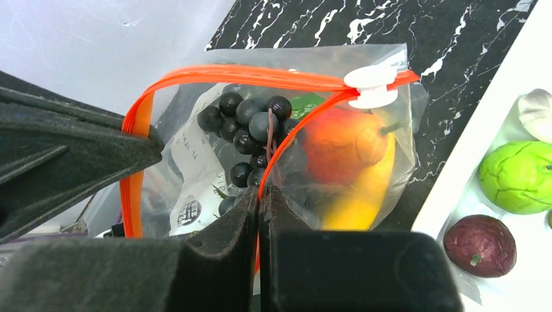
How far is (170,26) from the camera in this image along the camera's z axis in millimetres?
517

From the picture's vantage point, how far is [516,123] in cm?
26.7

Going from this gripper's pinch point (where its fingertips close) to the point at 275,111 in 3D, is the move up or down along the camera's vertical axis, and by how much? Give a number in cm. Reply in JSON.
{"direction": "up", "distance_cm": 4.6}

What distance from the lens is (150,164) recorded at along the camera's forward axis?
0.425 feet

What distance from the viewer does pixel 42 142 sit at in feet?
0.353

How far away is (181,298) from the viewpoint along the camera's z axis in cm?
4.0

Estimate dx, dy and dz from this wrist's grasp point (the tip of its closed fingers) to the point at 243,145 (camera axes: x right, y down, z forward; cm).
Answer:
(-1.2, -2.6, 2.5)

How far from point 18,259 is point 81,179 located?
0.345 feet

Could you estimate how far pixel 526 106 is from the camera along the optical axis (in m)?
0.261

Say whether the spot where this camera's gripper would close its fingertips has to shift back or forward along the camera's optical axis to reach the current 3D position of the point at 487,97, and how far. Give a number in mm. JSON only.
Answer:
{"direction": "forward", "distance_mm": 42}

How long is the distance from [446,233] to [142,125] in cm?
31.2

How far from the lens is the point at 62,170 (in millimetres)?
116

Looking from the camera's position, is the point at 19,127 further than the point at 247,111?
No

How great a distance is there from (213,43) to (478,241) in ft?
1.677

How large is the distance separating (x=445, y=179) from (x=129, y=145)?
195mm

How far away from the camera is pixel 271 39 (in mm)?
476

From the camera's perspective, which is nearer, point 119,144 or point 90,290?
point 90,290

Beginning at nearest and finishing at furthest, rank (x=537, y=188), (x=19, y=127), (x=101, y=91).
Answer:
(x=19, y=127) → (x=537, y=188) → (x=101, y=91)

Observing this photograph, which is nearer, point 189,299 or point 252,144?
point 189,299

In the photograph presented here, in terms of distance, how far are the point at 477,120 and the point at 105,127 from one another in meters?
0.222

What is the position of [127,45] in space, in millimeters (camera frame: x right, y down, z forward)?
(-258, -196, 484)

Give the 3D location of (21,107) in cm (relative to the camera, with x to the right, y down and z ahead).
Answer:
(-9.5, -1.9, 10.4)

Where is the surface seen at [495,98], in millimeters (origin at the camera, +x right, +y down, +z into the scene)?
(148, -41, 189)

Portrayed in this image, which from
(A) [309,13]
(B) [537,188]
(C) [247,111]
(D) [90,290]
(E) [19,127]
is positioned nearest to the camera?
(D) [90,290]

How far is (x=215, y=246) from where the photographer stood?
0.070 meters

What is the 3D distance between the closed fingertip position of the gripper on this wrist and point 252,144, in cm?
3.6

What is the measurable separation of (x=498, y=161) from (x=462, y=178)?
0.098 meters
